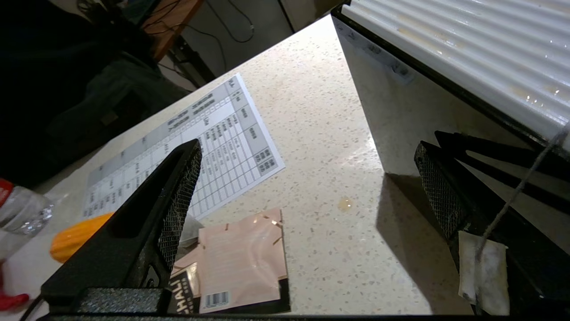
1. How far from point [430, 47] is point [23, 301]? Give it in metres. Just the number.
0.460
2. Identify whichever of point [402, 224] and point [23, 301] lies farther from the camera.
point [23, 301]
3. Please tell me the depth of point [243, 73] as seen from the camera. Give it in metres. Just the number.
0.429
